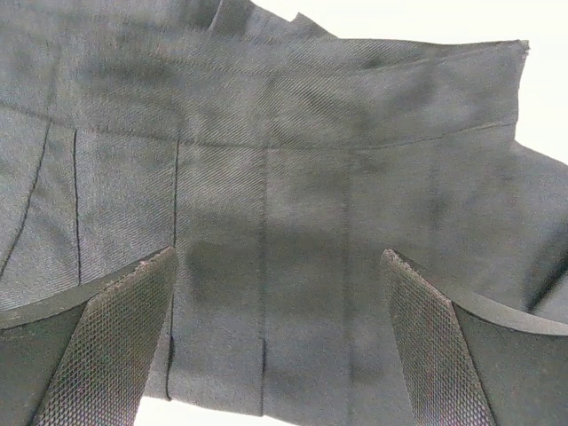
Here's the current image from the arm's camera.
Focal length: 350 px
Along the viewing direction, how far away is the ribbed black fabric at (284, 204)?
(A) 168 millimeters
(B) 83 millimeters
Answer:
(A) 168 millimeters
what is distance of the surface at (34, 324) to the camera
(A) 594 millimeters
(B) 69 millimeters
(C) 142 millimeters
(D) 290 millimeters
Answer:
(B) 69 millimeters
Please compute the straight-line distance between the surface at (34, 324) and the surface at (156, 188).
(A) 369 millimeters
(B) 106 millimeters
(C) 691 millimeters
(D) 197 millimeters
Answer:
(B) 106 millimeters
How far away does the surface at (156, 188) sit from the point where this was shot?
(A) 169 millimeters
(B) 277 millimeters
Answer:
(A) 169 millimeters
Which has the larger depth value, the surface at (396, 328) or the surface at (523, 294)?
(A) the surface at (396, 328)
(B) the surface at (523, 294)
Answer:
(B) the surface at (523, 294)
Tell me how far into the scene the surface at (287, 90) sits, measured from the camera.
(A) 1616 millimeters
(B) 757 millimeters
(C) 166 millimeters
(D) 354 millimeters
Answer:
(C) 166 millimeters
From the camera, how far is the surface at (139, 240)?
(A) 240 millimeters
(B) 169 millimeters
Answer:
(B) 169 millimeters
